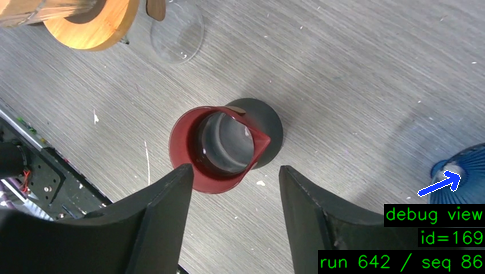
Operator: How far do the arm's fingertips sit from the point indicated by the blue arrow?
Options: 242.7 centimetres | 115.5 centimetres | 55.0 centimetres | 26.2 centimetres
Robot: 26.2 centimetres
